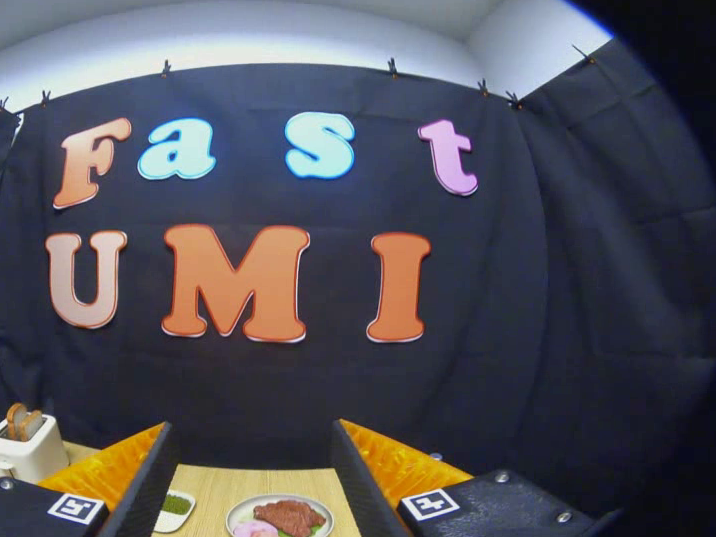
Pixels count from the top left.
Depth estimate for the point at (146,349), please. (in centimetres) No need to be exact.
about 67 cm
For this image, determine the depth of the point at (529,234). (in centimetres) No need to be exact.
about 92 cm
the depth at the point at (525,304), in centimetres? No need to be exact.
about 90 cm
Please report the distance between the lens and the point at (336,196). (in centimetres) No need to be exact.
about 81 cm
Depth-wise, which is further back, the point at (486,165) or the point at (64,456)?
the point at (486,165)
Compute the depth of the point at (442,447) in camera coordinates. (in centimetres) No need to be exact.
about 83 cm
